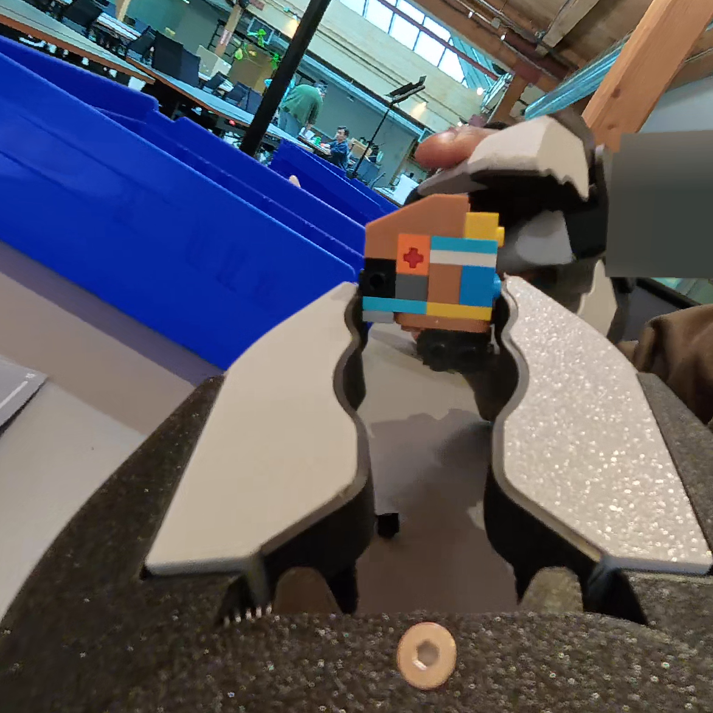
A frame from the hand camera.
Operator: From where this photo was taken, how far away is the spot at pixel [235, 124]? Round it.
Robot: approximately 380 centimetres
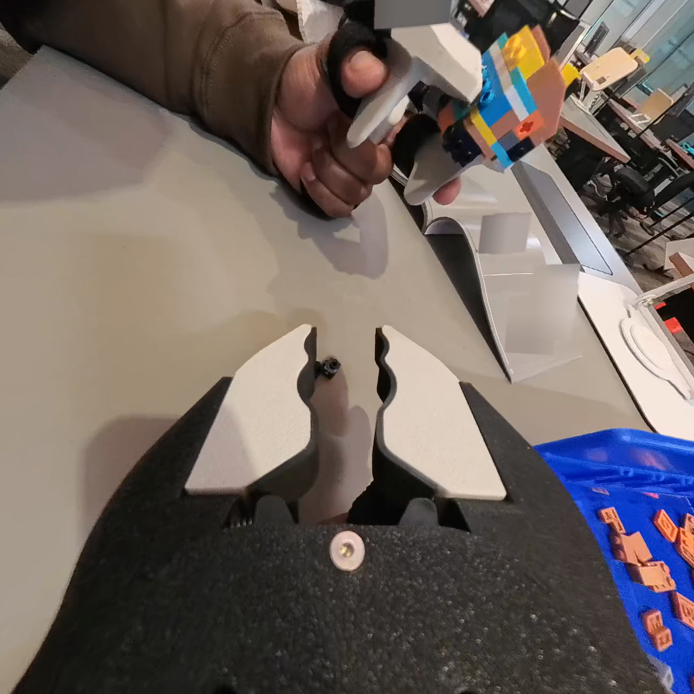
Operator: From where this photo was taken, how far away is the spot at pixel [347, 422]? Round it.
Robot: approximately 18 centimetres
